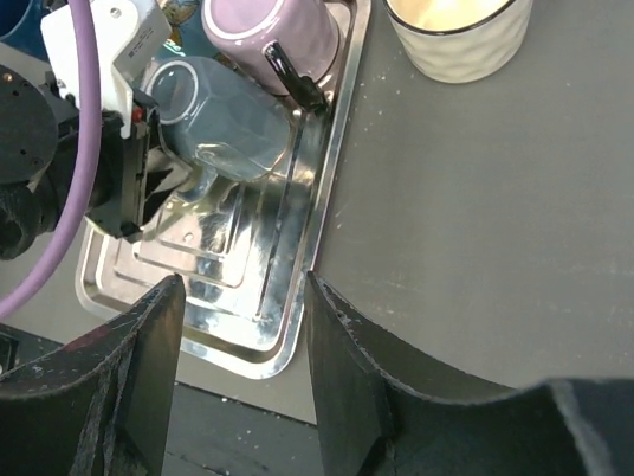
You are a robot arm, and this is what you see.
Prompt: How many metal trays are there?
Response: There is one metal tray.

Prompt: Tell me how far the end effector's fingertips are from the tray @ (232, 288).
Response: 0.267 m.

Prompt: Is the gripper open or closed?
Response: It is open.

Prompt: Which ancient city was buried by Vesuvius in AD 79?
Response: Pompeii

Prompt: The lilac mug @ (267, 12): left or right of the hand?
Response: Right.

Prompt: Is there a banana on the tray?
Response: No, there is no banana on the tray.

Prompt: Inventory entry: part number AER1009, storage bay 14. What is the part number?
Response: The part number is AER1009.

